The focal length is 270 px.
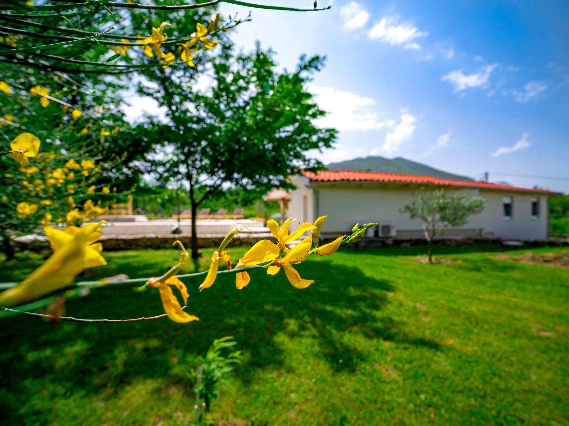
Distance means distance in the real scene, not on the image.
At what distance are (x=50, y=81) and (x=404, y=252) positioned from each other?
9.28 metres

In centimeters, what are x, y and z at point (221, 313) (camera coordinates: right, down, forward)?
(-85, 135, 365)

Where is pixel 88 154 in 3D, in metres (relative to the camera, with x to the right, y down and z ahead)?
(-1.74, -0.52, 2.43)

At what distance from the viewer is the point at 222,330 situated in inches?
123

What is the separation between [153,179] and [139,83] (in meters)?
1.98

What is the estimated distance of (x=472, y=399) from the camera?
2.23 m

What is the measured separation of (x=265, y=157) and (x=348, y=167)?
637 inches

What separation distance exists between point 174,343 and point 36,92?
105 inches

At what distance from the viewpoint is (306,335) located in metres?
3.10

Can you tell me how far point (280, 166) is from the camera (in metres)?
5.74

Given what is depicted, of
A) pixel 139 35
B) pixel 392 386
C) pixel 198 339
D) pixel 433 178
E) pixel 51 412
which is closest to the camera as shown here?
pixel 139 35

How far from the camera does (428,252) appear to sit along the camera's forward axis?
9203 millimetres

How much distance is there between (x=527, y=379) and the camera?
250cm

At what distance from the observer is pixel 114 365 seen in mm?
2469

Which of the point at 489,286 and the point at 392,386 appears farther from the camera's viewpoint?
the point at 489,286

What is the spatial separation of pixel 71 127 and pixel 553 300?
7253 mm

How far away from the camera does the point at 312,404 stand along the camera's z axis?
2129 mm

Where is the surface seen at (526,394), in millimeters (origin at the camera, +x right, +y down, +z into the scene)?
(2052, 1539, 2311)

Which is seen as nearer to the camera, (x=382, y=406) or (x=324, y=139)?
(x=382, y=406)

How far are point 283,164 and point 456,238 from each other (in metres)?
9.21

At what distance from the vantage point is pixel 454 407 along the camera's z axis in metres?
2.15

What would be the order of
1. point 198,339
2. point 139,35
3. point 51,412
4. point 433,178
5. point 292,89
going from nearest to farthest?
point 139,35
point 51,412
point 198,339
point 292,89
point 433,178

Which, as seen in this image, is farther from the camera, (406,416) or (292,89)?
(292,89)
